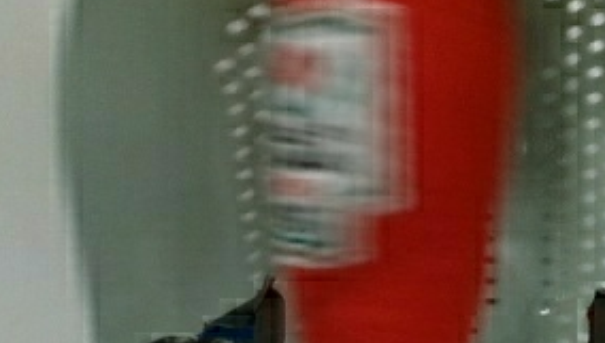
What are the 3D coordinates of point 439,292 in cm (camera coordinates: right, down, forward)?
(4.2, 3.7, 20.1)

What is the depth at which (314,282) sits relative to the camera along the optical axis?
20.6 cm

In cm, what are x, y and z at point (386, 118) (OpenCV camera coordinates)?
(2.5, -1.6, 19.6)

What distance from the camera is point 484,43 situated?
200 mm

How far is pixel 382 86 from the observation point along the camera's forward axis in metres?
0.195

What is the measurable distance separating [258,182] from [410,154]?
80 mm

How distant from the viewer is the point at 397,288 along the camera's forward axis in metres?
0.200

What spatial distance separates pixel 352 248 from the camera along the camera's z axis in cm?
20.1

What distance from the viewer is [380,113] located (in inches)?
7.72

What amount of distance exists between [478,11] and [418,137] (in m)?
0.042

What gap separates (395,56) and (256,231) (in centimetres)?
9.9

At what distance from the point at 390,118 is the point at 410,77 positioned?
0.013m

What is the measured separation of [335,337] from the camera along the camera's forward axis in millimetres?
205

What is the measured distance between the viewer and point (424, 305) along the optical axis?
0.200m

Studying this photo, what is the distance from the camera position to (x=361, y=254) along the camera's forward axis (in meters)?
0.201

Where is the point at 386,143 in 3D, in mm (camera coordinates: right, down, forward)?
(25, -8, 197)

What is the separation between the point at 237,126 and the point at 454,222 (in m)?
0.096

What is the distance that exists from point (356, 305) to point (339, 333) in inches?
0.42
